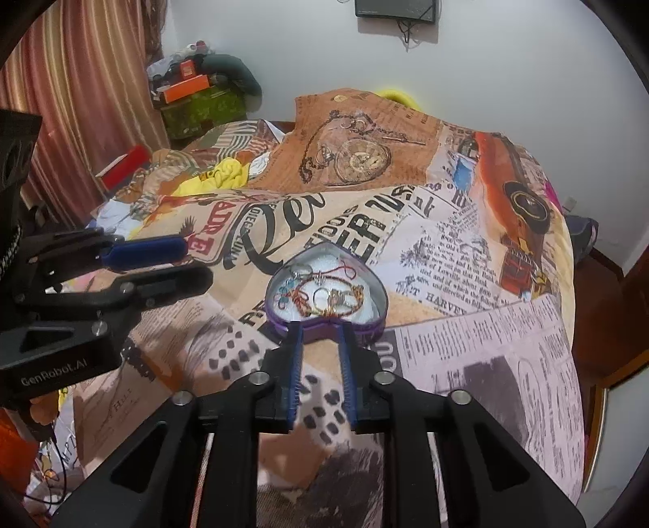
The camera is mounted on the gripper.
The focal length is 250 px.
Input: Determine whether the spot at (488,86) or the spot at (366,333) is closer to the camera.
Output: spot at (366,333)
Input: Give a pixel on a purple heart-shaped box, and its distance along the optical axis in inches.
Output: (377,300), 8.0 inches
Input: Order the spot at (294,262) and the spot at (476,167) by distance to the camera: which is closest?
Output: spot at (294,262)
